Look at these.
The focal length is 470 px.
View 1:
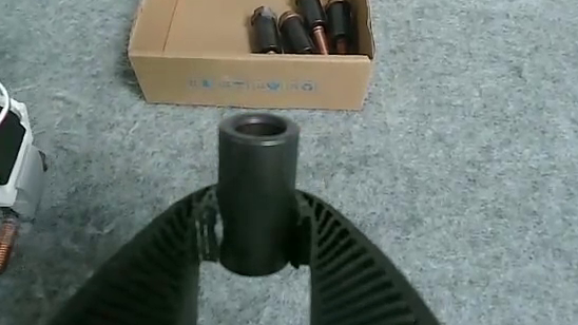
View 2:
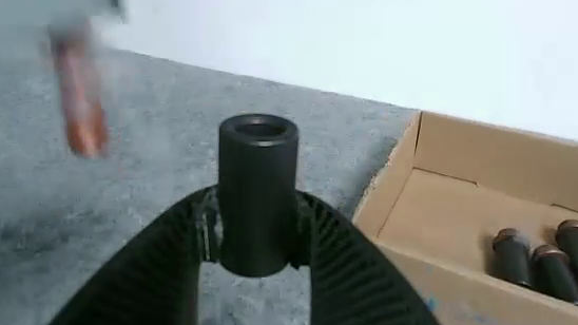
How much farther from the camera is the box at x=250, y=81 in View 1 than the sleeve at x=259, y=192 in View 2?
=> 20.5 centimeters.
